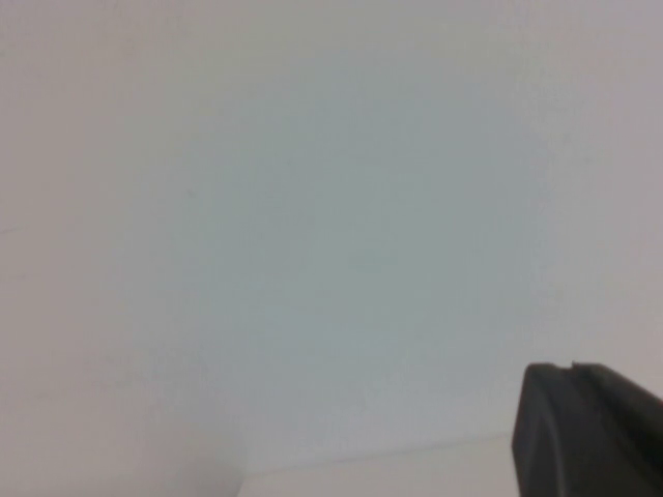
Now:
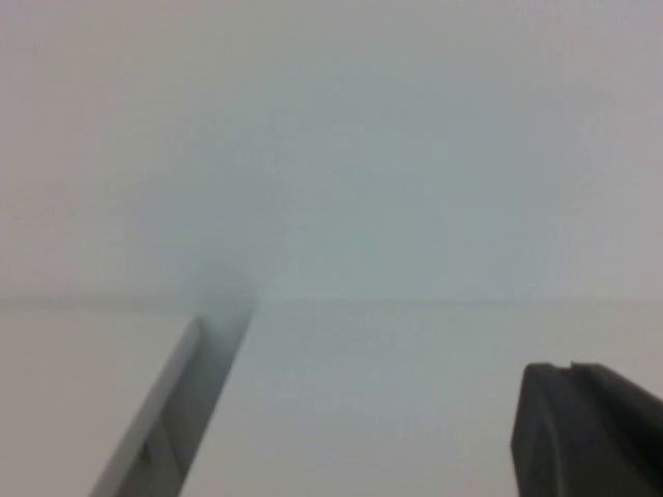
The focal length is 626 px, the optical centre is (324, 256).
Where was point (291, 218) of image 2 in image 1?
[274, 374]
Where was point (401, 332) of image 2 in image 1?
[402, 481]
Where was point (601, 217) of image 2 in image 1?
[577, 332]
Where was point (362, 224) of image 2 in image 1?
[344, 370]
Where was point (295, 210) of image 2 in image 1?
[277, 365]
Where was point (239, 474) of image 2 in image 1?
out of view
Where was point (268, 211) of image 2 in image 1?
[251, 370]
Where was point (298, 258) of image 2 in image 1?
[286, 416]
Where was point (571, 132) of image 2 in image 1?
[524, 252]
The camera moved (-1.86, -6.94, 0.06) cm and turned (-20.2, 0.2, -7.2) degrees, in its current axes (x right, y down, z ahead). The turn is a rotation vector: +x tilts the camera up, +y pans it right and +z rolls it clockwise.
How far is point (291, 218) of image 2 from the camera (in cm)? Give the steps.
Match in image 1: (274, 374)
Lens distortion: small
Without the rotation = (274, 374) rotated by (20.2, -0.2, 7.2) degrees = (271, 144)
Shift in y = 144 - 218 = -74 px
Pixels from centre = 144 - 256 = -112 px
Depth = (focal length * move down - pixels from centre * move ahead) / shift = (626 * (-6.94) - (-112) * 0.06) / (-74) = (-4344.44 - (-6.72)) / (-74) = -4337.72 / (-74) = 58.6 cm
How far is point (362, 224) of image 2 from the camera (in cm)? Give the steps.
Match in image 1: (344, 370)
Lens distortion: small
Without the rotation = (344, 370) rotated by (20.2, -0.2, 7.2) degrees = (341, 149)
Shift in y = 149 - 224 = -75 px
Pixels from centre = 149 - 256 = -107 px
Depth = (focal length * move down - pixels from centre * move ahead) / shift = (626 * (-6.94) - (-107) * 0.06) / (-75) = (-4344.44 - (-6.42)) / (-75) = -4338.02 / (-75) = 57.8 cm
